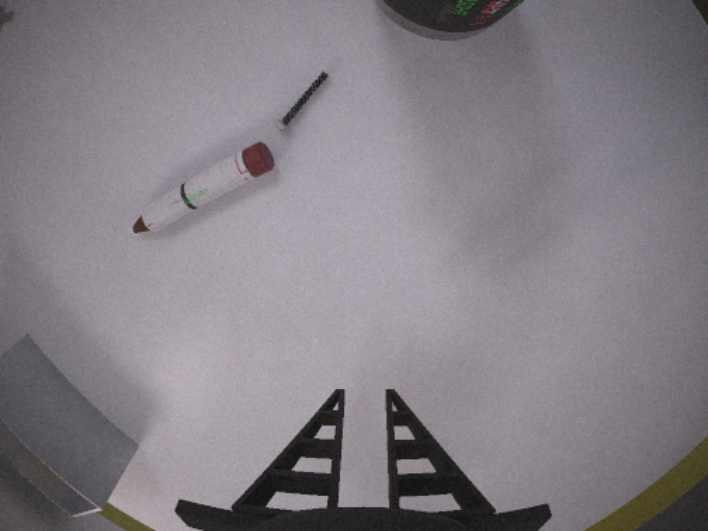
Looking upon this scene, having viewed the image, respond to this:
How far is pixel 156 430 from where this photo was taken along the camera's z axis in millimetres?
239

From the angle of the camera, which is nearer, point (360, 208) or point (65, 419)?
point (360, 208)

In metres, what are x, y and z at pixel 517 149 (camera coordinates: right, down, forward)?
(0.076, -0.054, 0.141)

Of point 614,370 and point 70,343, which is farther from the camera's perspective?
point 70,343

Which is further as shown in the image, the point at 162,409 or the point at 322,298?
the point at 162,409

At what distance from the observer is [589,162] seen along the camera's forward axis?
5.46 inches

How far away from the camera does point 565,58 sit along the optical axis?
12.0cm

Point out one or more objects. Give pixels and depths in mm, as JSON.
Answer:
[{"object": "bolt", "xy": [299, 104], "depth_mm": 135}, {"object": "bin", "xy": [56, 431], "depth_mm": 191}, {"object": "marker", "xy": [205, 187], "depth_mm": 142}]

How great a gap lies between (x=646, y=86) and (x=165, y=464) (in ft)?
1.541

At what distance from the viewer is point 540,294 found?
168 millimetres

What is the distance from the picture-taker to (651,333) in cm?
17.5

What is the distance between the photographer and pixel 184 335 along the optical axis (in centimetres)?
19.3

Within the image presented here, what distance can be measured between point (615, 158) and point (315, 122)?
0.153m

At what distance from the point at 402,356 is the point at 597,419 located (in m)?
0.184

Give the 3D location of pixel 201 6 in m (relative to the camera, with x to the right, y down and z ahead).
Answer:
(-0.073, -0.124, 0.120)

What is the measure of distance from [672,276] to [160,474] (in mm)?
475

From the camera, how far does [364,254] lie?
0.166m

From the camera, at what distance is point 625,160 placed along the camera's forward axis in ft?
0.445
